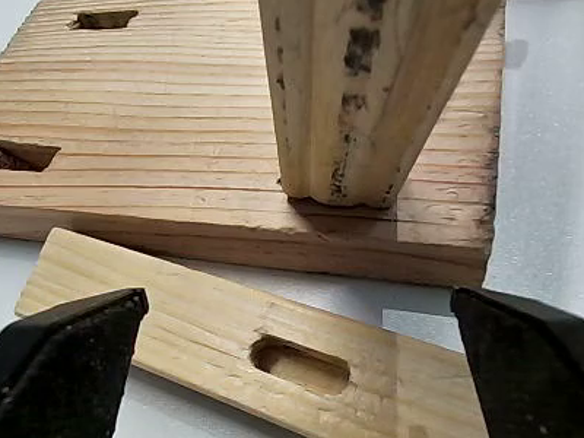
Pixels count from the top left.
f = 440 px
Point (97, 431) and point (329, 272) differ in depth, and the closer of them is point (97, 431).
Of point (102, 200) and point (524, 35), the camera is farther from point (524, 35).
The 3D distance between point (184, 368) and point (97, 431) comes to 5.4 centimeters.
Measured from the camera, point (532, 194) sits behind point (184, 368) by 3.1 centimeters.
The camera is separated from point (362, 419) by 11.1 centimeters.
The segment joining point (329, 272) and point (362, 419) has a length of 5.3 centimeters.
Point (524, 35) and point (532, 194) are 8.7 centimeters apart.
